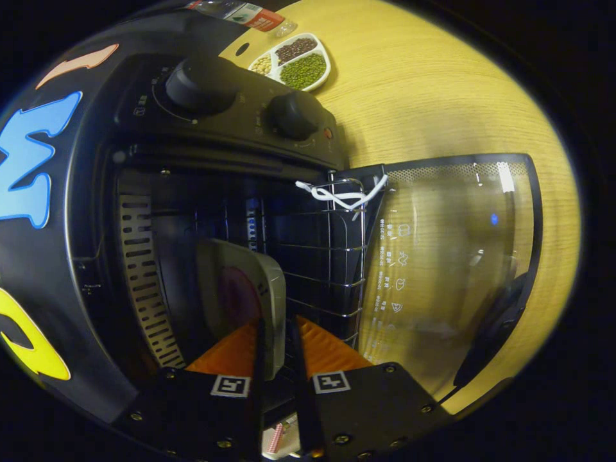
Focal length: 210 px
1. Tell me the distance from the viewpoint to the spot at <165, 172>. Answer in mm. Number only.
73
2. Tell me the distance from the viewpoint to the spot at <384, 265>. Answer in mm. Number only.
170
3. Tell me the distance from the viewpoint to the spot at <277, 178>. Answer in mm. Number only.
117
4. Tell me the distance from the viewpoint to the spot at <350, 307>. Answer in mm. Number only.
146
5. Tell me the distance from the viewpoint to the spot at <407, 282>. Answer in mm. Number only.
158
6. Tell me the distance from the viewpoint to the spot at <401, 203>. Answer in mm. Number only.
154
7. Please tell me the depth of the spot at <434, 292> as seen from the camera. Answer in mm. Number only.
142
